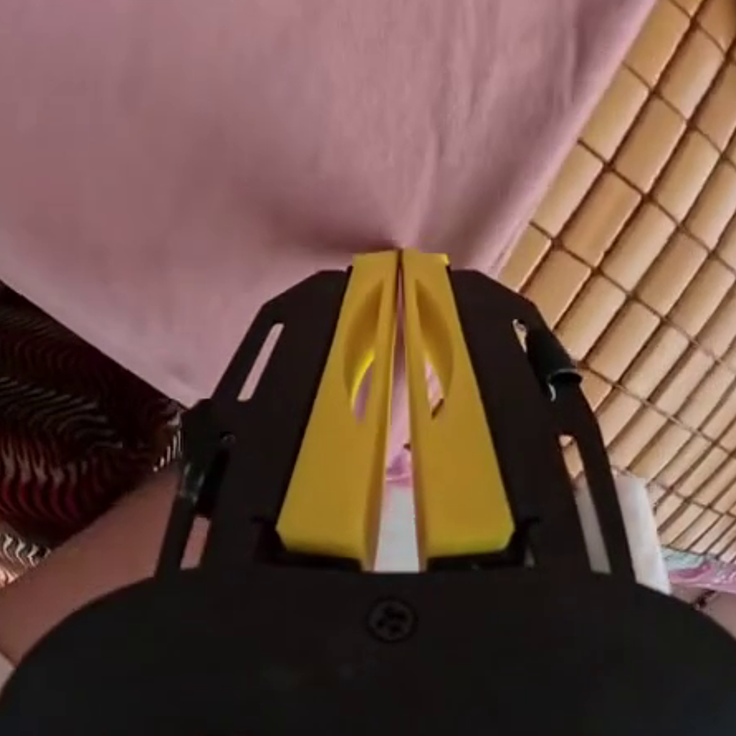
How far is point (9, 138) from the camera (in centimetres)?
18.6

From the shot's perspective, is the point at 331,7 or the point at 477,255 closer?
the point at 331,7

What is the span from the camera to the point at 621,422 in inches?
10.22

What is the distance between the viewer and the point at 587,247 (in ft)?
0.687

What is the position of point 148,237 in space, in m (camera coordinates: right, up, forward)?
(-0.111, 0.060, 0.210)

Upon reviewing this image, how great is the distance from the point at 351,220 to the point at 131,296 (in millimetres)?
127

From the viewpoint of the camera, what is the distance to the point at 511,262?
8.44 inches

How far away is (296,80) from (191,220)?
84 mm

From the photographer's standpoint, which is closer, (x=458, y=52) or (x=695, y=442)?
(x=458, y=52)

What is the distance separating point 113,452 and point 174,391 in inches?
7.72

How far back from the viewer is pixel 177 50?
6.43 inches

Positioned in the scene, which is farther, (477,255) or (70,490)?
(70,490)

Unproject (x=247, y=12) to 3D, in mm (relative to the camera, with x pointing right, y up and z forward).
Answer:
(-56, 148, 155)

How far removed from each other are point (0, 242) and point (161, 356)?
124 mm

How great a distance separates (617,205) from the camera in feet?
0.650

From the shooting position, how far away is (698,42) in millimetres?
153

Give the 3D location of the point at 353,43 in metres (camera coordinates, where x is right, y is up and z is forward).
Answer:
(-0.008, 0.134, 0.161)

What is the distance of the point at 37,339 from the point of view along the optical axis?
46.2cm

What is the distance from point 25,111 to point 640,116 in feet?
1.047

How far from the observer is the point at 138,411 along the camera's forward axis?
0.441m

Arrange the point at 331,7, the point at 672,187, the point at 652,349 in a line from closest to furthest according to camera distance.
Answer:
the point at 331,7, the point at 672,187, the point at 652,349

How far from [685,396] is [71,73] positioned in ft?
1.283

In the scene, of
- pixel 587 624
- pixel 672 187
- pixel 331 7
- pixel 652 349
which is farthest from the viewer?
pixel 652 349
